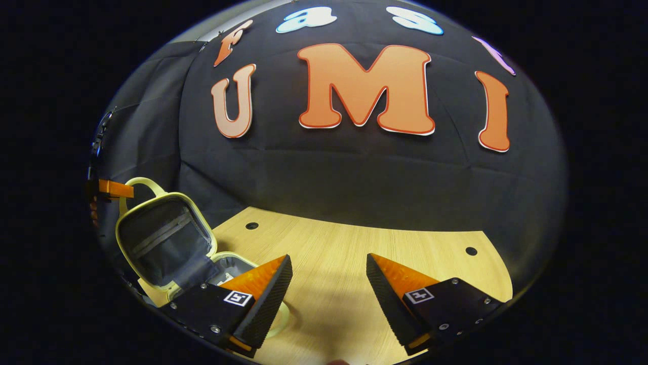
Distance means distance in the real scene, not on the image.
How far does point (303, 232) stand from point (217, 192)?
22.54 inches

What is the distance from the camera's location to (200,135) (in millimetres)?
645

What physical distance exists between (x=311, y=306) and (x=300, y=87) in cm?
67.3

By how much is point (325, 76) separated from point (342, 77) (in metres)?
0.05

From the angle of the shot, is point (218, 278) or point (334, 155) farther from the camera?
point (334, 155)

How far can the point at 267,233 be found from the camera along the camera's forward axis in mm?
562

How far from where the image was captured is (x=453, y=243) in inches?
17.41

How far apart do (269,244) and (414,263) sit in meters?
0.48

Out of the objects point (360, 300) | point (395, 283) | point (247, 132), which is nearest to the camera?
point (395, 283)

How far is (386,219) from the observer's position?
1.825 ft

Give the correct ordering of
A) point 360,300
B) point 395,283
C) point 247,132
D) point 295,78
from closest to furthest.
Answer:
point 395,283 < point 360,300 < point 295,78 < point 247,132

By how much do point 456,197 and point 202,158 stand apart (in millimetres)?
1198

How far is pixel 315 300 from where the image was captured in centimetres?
29.7

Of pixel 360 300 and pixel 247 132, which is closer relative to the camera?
pixel 360 300

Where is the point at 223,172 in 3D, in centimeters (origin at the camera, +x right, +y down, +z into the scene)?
(-52.3, -8.1, 71.9)

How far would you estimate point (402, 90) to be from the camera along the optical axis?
0.33 m

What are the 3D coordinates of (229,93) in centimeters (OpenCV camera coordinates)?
(-39.7, -44.2, 48.6)

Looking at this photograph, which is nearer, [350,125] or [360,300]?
[360,300]

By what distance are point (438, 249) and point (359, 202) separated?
1.176ft

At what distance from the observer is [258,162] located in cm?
60.8

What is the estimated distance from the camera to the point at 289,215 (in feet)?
2.28

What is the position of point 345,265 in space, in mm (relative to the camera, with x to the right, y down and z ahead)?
(60, 258, 416)

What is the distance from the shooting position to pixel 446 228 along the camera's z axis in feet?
1.62
